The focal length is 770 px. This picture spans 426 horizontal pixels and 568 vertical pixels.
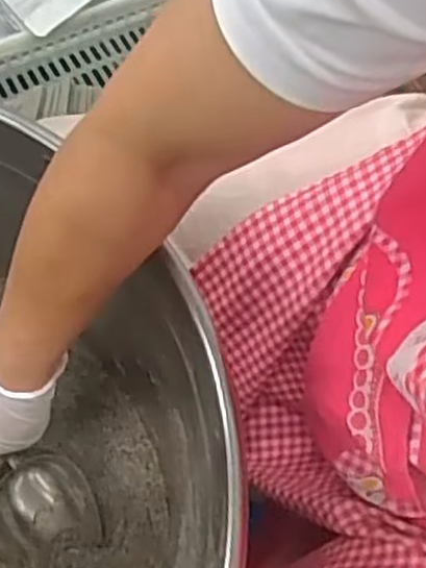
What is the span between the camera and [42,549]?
0.68 metres

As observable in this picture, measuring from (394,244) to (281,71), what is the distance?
0.370 feet

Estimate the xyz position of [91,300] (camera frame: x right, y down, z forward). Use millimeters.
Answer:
(-68, 9, 423)

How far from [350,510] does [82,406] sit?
31.0 centimetres

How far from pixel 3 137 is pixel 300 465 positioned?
32.6 cm

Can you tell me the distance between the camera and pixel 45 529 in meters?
0.68

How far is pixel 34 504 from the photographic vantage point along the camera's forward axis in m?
0.68

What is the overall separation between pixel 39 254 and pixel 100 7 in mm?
324

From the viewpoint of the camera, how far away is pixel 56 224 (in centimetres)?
38.3

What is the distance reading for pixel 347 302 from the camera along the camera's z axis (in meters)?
0.48

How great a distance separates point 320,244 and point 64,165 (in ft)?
0.67

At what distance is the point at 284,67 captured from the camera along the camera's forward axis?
27.6cm

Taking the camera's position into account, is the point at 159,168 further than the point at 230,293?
No

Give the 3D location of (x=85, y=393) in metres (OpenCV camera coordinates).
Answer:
(-0.120, 0.103, 0.723)

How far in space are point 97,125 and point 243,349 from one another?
0.856ft

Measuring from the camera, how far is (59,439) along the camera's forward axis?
71.5 centimetres

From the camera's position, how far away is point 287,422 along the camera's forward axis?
24.74 inches

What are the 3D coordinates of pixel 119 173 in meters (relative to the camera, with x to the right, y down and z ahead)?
(-0.044, -0.051, 0.356)

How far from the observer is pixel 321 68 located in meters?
0.27
